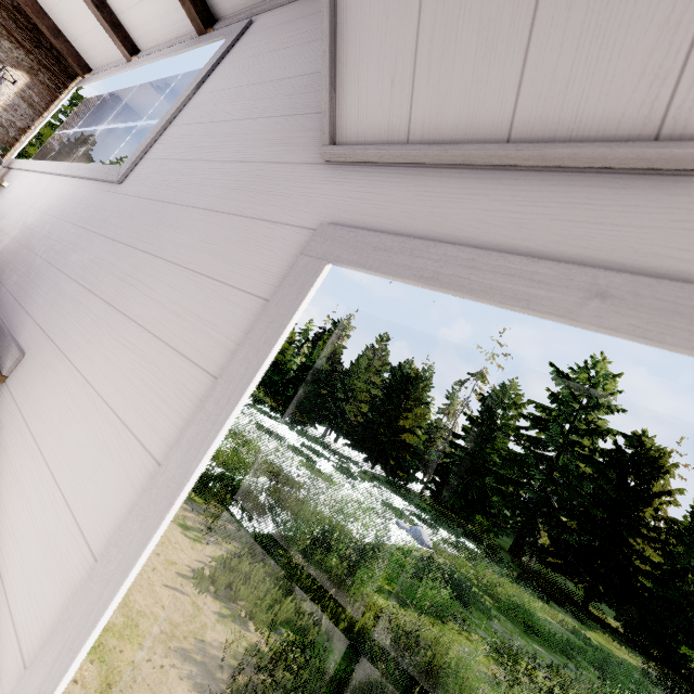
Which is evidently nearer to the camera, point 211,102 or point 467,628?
point 211,102

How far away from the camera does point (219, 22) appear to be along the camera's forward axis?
2.13m

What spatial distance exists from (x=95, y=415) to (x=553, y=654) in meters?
18.6

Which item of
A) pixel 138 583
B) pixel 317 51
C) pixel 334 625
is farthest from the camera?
pixel 334 625

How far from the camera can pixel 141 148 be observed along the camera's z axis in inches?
67.6

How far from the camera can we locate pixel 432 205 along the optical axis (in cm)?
75

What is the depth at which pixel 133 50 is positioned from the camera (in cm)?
279

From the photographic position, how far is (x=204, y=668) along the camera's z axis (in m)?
4.00

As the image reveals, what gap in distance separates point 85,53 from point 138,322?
401cm

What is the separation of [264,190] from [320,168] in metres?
0.20

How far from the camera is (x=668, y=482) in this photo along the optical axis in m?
33.6

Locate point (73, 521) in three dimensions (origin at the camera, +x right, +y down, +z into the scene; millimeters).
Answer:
(-634, 403, 804)

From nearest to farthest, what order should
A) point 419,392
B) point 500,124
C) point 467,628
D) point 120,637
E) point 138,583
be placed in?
point 500,124 < point 120,637 < point 138,583 < point 467,628 < point 419,392

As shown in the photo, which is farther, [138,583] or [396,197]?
[138,583]

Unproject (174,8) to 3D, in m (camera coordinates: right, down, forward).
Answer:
(-1.14, -2.23, 2.28)

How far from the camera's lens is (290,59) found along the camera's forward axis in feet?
4.73

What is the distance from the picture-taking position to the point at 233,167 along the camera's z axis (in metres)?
1.23

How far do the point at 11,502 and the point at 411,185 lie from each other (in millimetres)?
1328

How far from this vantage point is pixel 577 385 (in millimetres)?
38969

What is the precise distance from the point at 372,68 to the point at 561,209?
22.4 inches

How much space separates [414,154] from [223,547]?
25.2 feet

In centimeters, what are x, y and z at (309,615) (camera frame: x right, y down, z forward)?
(-60, 434, 561)
